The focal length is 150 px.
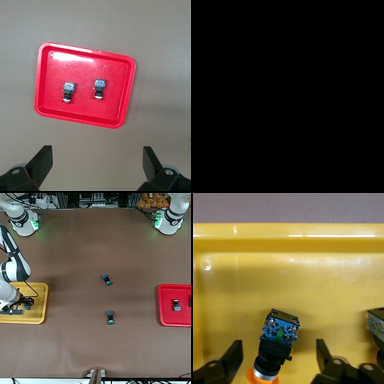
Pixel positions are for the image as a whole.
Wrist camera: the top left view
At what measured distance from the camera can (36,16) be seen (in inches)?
21.34

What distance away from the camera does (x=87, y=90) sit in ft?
1.89

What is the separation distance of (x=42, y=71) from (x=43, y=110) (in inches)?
5.68

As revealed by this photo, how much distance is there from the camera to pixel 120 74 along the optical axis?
553mm

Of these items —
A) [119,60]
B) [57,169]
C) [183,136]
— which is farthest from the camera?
[57,169]

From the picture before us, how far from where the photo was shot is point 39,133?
63.0 cm

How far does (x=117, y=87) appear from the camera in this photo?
563 millimetres

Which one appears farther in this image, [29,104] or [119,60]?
[29,104]

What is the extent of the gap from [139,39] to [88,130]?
1.260 feet

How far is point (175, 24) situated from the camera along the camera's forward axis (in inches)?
19.78

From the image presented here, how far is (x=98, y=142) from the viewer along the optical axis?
615 millimetres

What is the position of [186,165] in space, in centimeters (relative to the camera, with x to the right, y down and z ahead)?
(37.3, 28.8, 60.0)

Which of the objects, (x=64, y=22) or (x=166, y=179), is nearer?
(x=166, y=179)

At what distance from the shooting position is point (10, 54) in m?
0.58

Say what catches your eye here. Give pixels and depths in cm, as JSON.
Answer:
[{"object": "red tray", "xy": [114, 105], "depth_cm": 57.8}]

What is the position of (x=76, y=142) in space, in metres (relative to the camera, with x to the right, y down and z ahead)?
(-0.076, 0.189, 0.624)

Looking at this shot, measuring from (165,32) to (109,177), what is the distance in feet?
1.99

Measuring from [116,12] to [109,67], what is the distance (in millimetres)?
181
